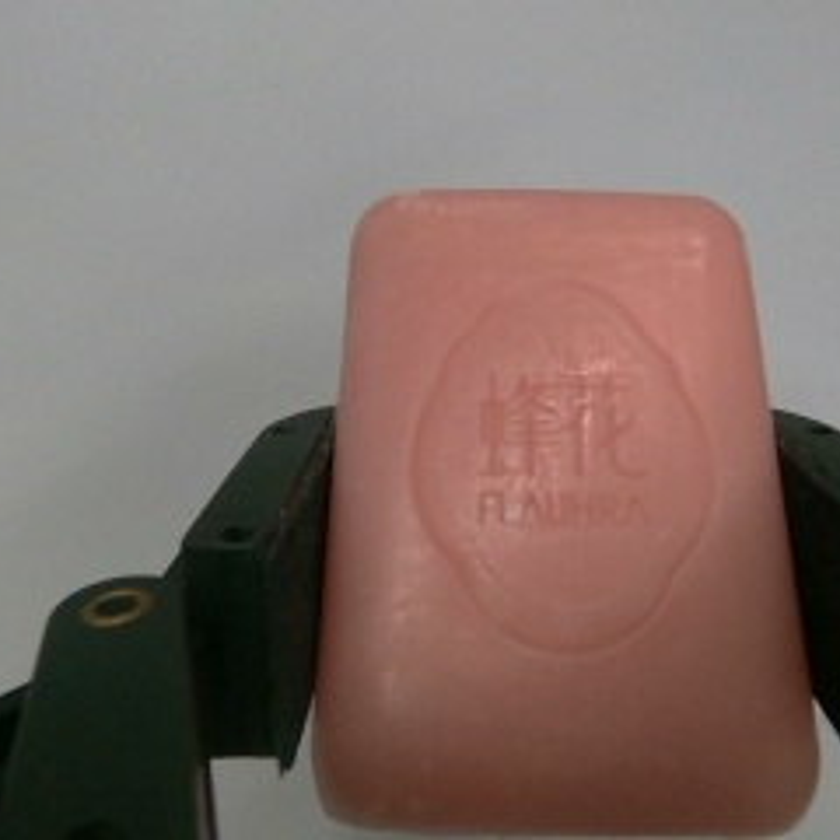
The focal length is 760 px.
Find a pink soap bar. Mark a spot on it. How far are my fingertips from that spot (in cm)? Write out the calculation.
Where the fingertips would meet: at (527, 470), depth ≈ 11.4 cm
Pink soap bar: at (561, 666), depth ≈ 7.4 cm
Forward = object depth − fingertip depth = 7.4 − 11.4 = -4.0 cm
Right of the fingertips ≈ 0.0 cm
Down from the fingertips ≈ 1.7 cm
Straight-line distance = √(forward² + right² + down²) = √((-4.0)² + 0.0² + 1.7²) = 4.3 cm
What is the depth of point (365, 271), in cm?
8.8
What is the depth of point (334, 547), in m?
0.081
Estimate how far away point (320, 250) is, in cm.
21.2
